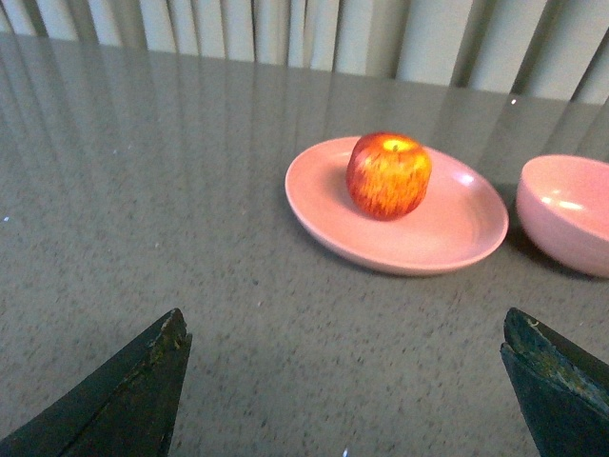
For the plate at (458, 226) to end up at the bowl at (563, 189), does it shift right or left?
Right
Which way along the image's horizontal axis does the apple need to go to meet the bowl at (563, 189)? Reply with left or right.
Right
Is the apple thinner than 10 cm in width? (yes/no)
Yes
